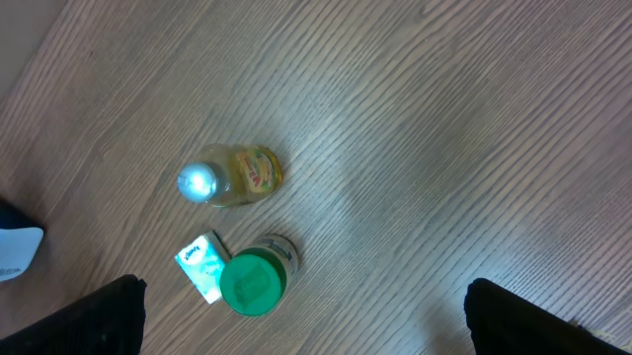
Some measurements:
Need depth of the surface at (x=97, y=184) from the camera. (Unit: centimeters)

approx. 44.1 centimeters

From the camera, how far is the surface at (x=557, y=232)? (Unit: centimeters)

approx. 35.0 centimeters

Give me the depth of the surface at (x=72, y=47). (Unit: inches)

approx. 17.0 inches

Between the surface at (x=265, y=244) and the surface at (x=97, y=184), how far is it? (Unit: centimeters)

approx. 26.5 centimeters

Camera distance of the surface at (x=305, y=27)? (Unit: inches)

approx. 15.0 inches

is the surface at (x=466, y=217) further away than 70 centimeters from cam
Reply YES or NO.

NO

